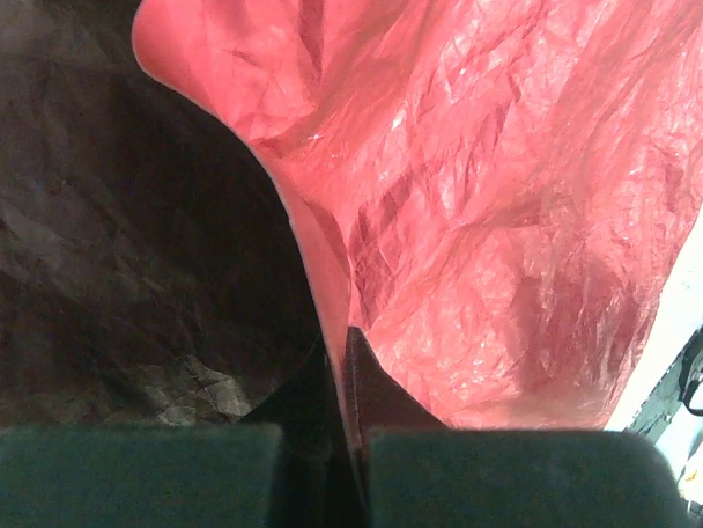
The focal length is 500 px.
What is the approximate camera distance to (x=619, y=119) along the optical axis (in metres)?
0.22

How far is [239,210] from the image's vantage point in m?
0.12

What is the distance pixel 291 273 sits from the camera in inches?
5.32

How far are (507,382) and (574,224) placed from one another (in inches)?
2.92

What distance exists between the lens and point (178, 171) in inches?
4.24

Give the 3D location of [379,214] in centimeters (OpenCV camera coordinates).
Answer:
(0.8, -1.4, 14.5)

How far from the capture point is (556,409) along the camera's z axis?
0.808ft

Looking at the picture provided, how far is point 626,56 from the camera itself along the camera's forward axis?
205mm

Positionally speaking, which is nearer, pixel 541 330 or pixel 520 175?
pixel 520 175

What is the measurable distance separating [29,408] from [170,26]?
3.21 inches

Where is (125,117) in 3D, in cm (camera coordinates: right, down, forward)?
(-4.4, -2.8, 9.7)

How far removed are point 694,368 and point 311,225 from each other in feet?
1.82

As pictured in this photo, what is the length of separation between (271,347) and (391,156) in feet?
0.21

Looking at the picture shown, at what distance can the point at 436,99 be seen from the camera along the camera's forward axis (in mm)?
147

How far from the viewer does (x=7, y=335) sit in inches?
3.69

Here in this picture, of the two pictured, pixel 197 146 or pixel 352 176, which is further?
pixel 352 176

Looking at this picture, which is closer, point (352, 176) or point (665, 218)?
point (352, 176)

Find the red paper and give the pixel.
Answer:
(508, 162)
